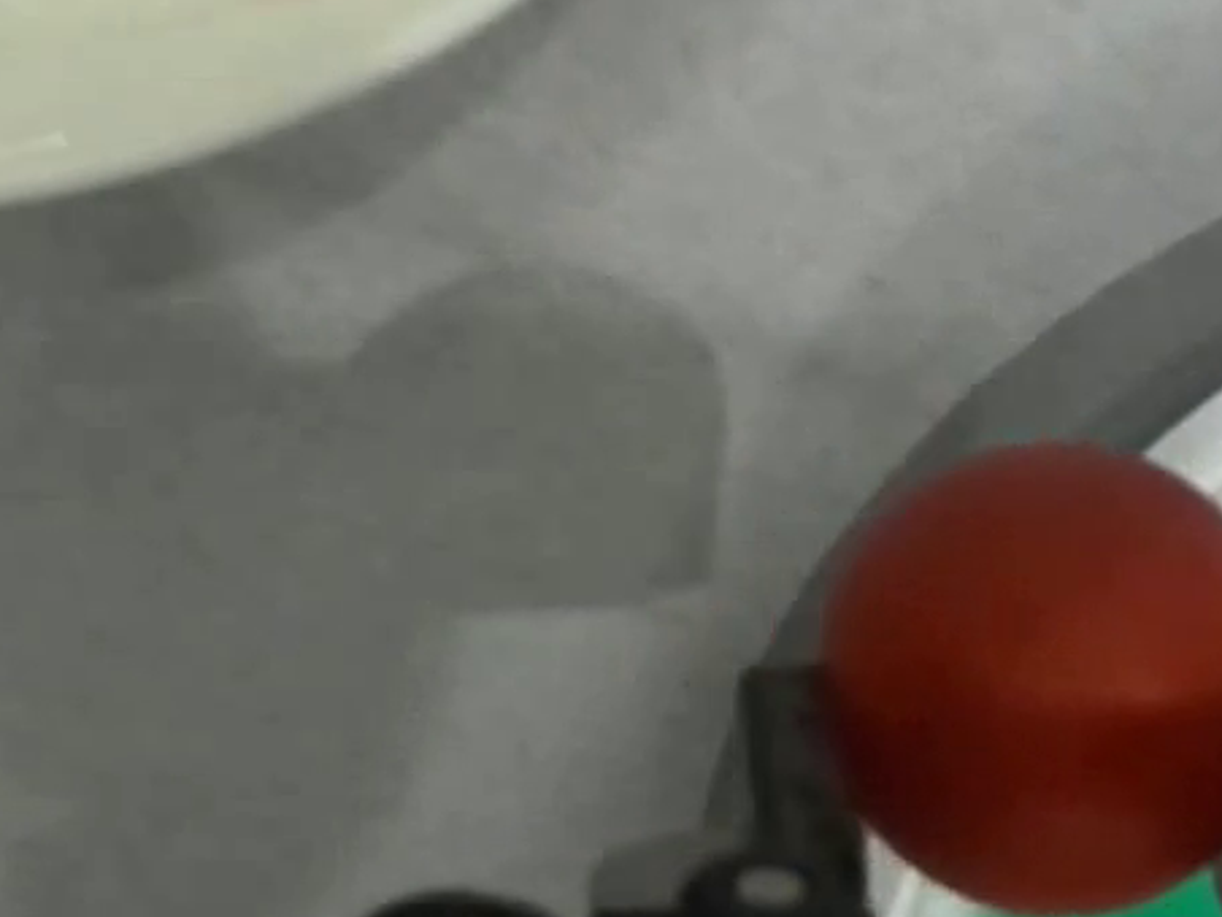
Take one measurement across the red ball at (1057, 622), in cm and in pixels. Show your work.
True size ≈ 3.8 cm
Edge pixels: (1057, 444), (1057, 915)
Size in the image = 915 − 444 = 471 px
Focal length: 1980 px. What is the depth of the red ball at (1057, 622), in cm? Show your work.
Distance = focal length × true size / size in the image = 1980 × 3.8 / 471 = 16.0 cm
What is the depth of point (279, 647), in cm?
24.5
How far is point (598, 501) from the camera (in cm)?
24.0
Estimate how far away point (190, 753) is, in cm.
25.0
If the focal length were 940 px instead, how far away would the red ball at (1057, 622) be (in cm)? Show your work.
Distance = focal length × true size / size in the image = 940 × 3.8 / 471 = 7.6 cm
